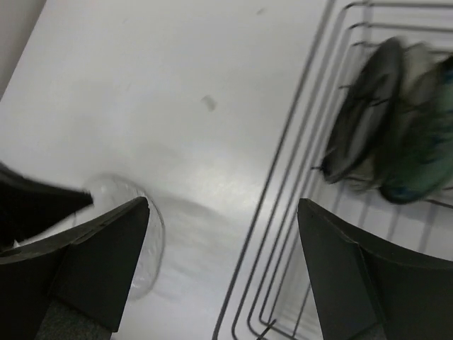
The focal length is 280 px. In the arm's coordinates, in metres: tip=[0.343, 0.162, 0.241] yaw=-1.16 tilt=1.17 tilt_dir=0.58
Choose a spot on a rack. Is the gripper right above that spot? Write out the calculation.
Rack: at (270, 302)
Where the gripper would land: (294, 227)
Gap right in the picture ≈ -0.034 m
Gap up in the picture ≈ -0.090 m
Picture right, in the arm's axes = (cos(yaw), sin(yaw)) = (cos(-1.16), sin(-1.16)) = (0.399, -0.917)
Picture up, in the arm's axes = (-sin(yaw), cos(yaw)) = (0.917, 0.399)
Move = gap right × picture right + gap up × picture up = -0.034 × (0.399, -0.917) + (-0.090) × (0.917, 0.399) = (-0.096, -0.005) m
New position = tip + move = (0.343, 0.162) + (-0.096, -0.005) = (0.247, 0.157) m
Length of the move = √((-0.096)² + (-0.005)²) = 0.096 m
Lined up (within 0.02 m)? 0.096 ≥ 0.02, so no
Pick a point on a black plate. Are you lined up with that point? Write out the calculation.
Black plate: at (369, 104)
Where the gripper would land: (294, 227)
Gap right in the picture ≈ 0.092 m
Gap up in the picture ≈ 0.105 m
Picture right, in the arm's axes = (cos(yaw), sin(yaw)) = (cos(-1.16), sin(-1.16)) = (0.399, -0.917)
Picture up, in the arm's axes = (-sin(yaw), cos(yaw)) = (0.917, 0.399)
Move = gap right × picture right + gap up × picture up = 0.092 × (0.399, -0.917) + 0.105 × (0.917, 0.399) = (0.133, -0.042) m
New position = tip + move = (0.343, 0.162) + (0.133, -0.042) = (0.476, 0.120) m
Length of the move = √(0.133² + (-0.042)²) = 0.139 m
Lined up (within 0.02 m)? 0.139 ≥ 0.02, so no
